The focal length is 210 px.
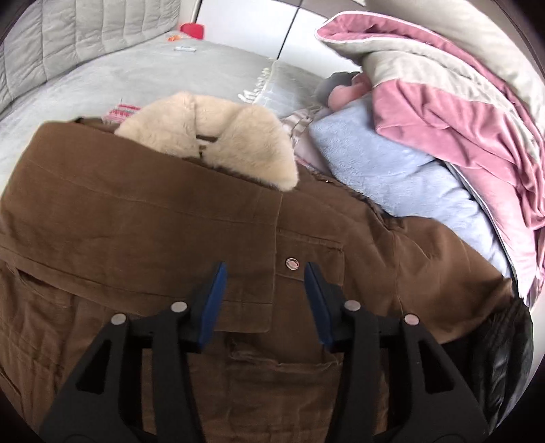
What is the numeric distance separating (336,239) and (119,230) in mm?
220

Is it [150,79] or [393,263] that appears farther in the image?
[150,79]

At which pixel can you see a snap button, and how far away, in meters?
[291,262], 0.198 meters

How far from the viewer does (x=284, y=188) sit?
242 millimetres

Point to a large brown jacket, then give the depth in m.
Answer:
[143, 218], 0.168 m

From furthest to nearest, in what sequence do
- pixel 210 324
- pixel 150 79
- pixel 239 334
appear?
pixel 150 79 → pixel 239 334 → pixel 210 324

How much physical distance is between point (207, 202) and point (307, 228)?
0.352 ft

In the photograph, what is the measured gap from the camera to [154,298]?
0.459ft

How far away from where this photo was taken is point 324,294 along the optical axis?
86 millimetres

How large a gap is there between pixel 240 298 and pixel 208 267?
0.121 ft

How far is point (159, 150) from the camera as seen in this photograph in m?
0.217

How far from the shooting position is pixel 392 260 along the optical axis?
220 millimetres

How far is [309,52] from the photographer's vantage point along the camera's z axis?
1348 millimetres

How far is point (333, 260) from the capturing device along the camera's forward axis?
212 millimetres

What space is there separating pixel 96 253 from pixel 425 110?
35.9 cm

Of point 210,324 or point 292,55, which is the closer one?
point 210,324

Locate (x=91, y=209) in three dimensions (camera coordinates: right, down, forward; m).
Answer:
(-0.168, -0.008, 0.153)

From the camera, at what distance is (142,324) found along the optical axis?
0.067 metres

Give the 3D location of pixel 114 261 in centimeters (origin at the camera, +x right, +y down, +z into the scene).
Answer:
(-12.4, 3.7, 13.9)

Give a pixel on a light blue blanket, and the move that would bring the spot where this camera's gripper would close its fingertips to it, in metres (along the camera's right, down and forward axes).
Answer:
[392, 177], offset (0.171, -0.088, 0.110)

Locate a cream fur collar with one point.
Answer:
(218, 136)
